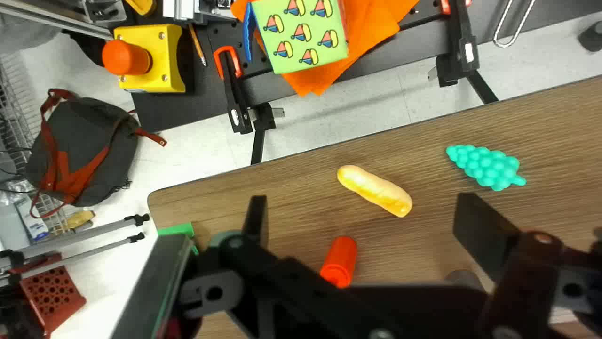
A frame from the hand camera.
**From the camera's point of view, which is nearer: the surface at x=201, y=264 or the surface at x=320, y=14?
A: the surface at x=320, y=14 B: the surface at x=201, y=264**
B

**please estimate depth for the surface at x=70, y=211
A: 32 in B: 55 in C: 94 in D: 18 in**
B

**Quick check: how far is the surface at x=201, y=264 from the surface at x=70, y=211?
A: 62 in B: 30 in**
A

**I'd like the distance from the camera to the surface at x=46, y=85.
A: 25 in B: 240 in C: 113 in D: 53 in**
D

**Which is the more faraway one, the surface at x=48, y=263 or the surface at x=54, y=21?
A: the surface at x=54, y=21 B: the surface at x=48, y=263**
B

